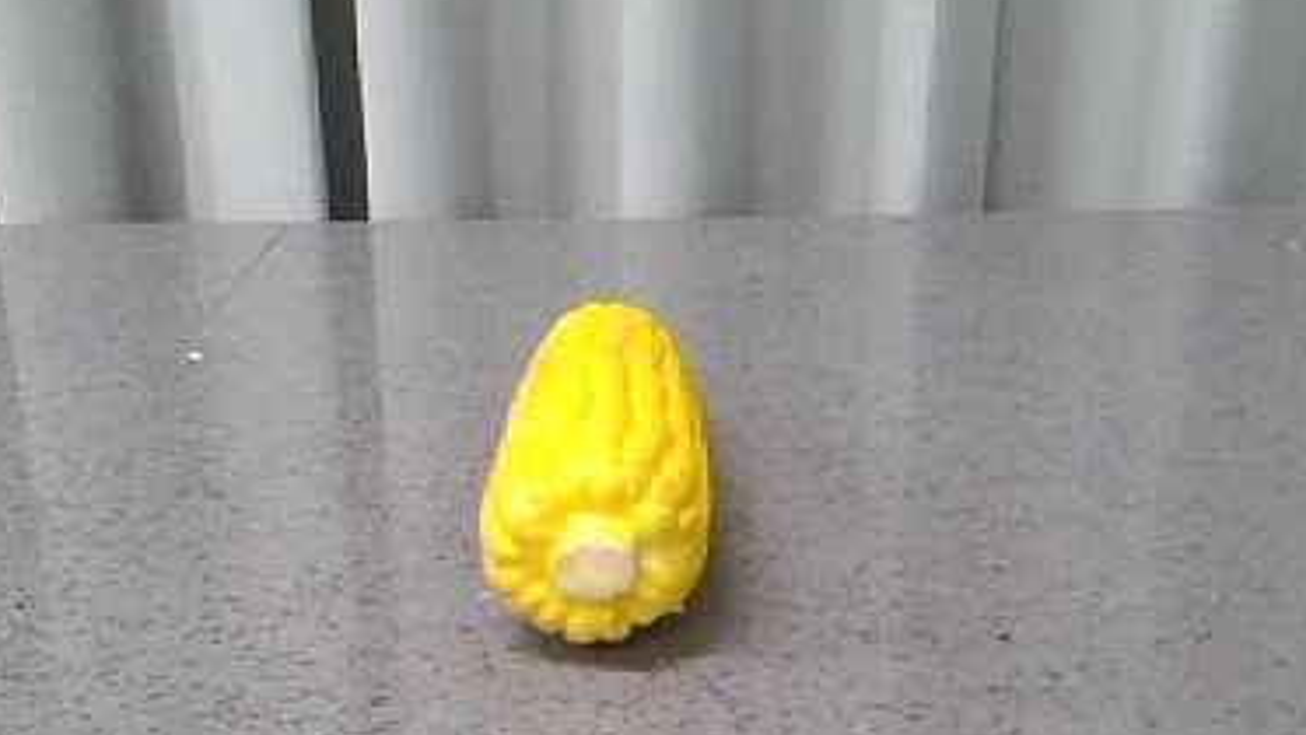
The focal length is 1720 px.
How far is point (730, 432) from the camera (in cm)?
50.2
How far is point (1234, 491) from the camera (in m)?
0.45
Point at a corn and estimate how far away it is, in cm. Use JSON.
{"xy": [600, 474], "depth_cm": 35.8}
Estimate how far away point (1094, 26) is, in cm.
74.0
